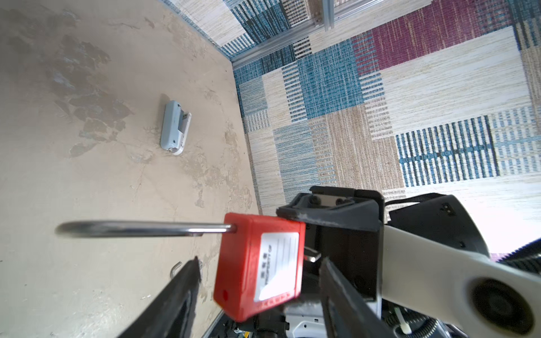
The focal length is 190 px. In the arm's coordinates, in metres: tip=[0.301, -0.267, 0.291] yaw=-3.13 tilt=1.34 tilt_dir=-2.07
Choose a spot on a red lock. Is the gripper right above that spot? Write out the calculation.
Red lock: at (262, 252)
Spot straight below the gripper: (258, 272)
Offset right in the picture ≈ -0.005 m (as if seen from straight overhead; perspective puts the point's pixel right of the landing spot)
Offset up in the picture ≈ 0.008 m
Picture right, in the arm's axes = (cos(yaw), sin(yaw)) = (cos(-3.13), sin(-3.13)) = (-1.000, -0.012)
Picture up, in the arm's axes = (-sin(yaw), cos(yaw)) = (0.012, -1.000)
Move = offset right · picture right + offset up · picture up = -0.005 · (-1.000, -0.012) + 0.008 · (0.012, -1.000) = (0.005, -0.008) m
New position = tip + move = (0.301, -0.267) + (0.005, -0.008) = (0.306, -0.275) m
Distance to move = √(0.005² + (-0.008)²) = 0.009 m
Lined up (within 0.02 m)? 0.009 < 0.02, so yes
